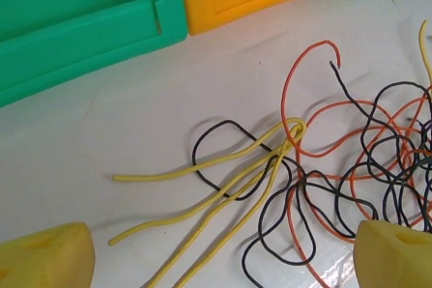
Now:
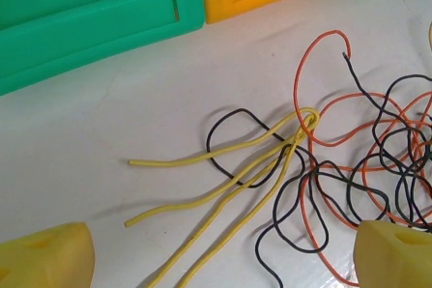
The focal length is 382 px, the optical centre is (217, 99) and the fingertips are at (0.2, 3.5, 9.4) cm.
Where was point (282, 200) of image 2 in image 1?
[269, 211]
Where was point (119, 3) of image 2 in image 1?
[98, 19]
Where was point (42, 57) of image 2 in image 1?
[20, 76]
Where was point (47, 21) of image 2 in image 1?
[24, 41]
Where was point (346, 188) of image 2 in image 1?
[334, 199]
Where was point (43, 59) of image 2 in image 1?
[21, 78]
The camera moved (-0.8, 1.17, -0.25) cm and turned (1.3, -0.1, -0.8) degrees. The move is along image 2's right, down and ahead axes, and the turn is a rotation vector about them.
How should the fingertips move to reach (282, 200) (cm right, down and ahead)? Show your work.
Same point in image 1: (269, 211)
Lens distortion: small
Corrected for the turn = (269, 211) rotated by (-1.3, 0.1, 0.8) degrees = (268, 221)
Disparity in y = 221 − 200 = 21 px
Pixels from centre = 221 − 99 = 122 px
Depth = (focal length × move down − pixels from centre × move ahead) ÷ disparity = (382 × 1.17 − 122 × (-0.25)) ÷ 21 = (446.94 − (-30.5)) ÷ 21 = 477.44 ÷ 21 = 22.7 cm
Right of the camera = (x − centre x) × depth ÷ focal length = (282 − 217) × 22.7 ÷ 382 = 3.9 cm
Down from the camera = (y − centre y) × depth ÷ focal length = (200 − 99) × 22.7 ÷ 382 = 6.0 cm
Offset = (right, down, depth) − fingertips = (3.9, 6.0, 22.7) − (0.2, 3.5, 9.4) = (3.7, 2.5, 13.3) cm
If I closed now, would that point be between the fingertips? no
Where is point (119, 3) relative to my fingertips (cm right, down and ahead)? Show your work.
Same point in image 1: (98, 19)
Lens distortion: small
Corrected for the turn = (98, 19) rotated by (-1.3, 0.1, 0.8) degrees = (100, 26)
Disparity in y = 26 − 3 = 23 px
Pixels from centre = 26 − 99 = -73 px
Depth = (focal length × move down − pixels from centre × move ahead) ÷ disparity = (382 × 1.17 − (-73) × (-0.25)) ÷ 23 = (446.94 − 18.25) ÷ 23 = 428.69 ÷ 23 = 18.6 cm
Right of the camera = (x − centre x) × depth ÷ focal length = (119 − 217) × 18.6 ÷ 382 = -4.8 cm
Down from the camera = (y − centre y) × depth ÷ focal length = (3 − 99) × 18.6 ÷ 382 = -4.7 cm
Offset = (right, down, depth) − fingertips = (-4.8, -4.7, 18.6) − (0.2, 3.5, 9.4) = (-5.0, -8.2, 9.2) cm
If I closed now, would that point be between the fingertips? no
